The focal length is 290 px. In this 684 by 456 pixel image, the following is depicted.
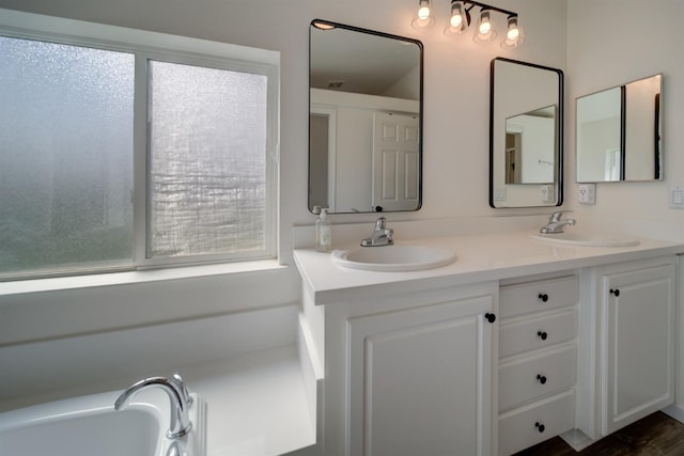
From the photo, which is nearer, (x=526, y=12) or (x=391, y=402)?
(x=391, y=402)

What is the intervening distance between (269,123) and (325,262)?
82 centimetres

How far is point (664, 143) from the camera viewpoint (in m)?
1.47

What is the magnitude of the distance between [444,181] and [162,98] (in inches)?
56.5

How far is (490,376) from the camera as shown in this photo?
1.01 meters

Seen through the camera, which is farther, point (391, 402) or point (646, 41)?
point (646, 41)

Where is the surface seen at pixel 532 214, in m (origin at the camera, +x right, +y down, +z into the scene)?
(1.20, -0.09, 1.85)

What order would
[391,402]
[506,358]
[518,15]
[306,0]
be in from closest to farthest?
[391,402], [506,358], [306,0], [518,15]

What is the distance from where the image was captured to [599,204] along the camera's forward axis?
177cm

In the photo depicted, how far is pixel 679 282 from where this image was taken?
140 centimetres

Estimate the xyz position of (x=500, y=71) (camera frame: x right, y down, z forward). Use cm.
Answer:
(92, -91, 171)

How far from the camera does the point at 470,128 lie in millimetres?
1657

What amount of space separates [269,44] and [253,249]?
37.1 inches

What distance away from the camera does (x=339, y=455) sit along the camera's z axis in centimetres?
85

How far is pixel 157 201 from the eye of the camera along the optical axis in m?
1.33

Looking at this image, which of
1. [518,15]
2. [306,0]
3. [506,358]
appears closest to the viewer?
[506,358]

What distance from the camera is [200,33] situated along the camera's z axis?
1.19 meters

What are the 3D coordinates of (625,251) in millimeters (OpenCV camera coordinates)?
(1172, 97, 1212)

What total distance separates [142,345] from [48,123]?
0.97 metres

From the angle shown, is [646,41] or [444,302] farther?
[646,41]

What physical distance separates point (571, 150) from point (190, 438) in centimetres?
243

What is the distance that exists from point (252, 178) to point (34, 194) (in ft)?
2.77

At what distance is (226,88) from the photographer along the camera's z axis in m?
1.42
